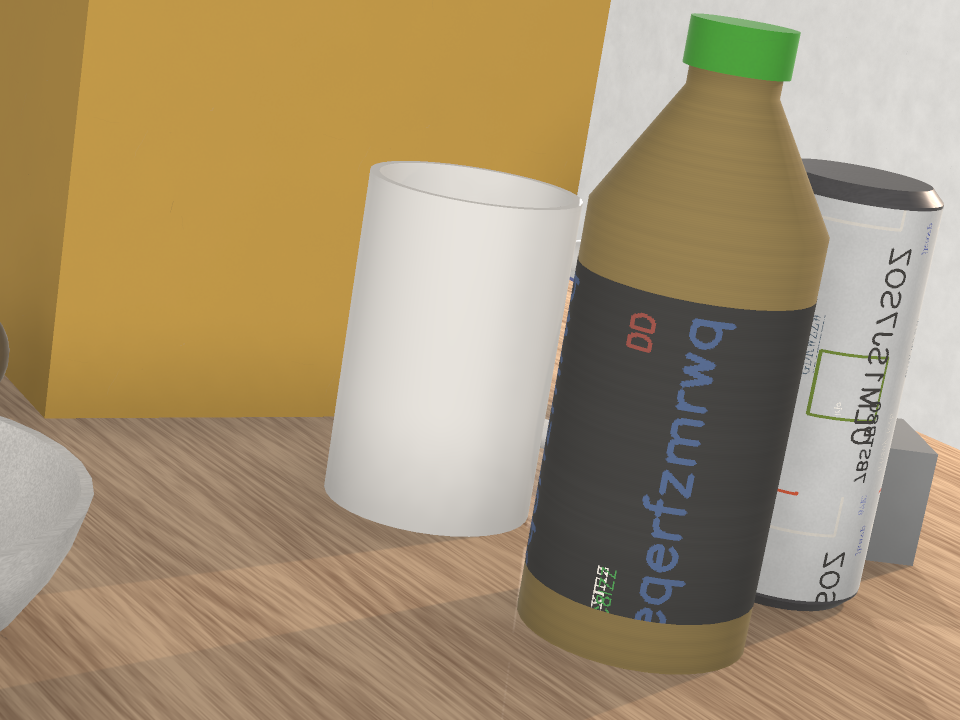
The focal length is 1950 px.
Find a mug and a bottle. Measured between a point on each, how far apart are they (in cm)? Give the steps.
Mug: pixel (451, 347), depth ≈ 60.4 cm
Bottle: pixel (679, 371), depth ≈ 51.8 cm
Gap across the image ≈ 6.2 cm
Depth gap = 60.4 - 51.8 = 8.6 cm
Straight-line distance = sqrt(gap across the image^2 + depth gap^2) = sqrt(6.2^2 + 8.6^2) = 10.6 cm
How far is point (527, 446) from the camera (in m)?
0.629
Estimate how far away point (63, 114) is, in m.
0.655
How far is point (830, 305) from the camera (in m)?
0.577
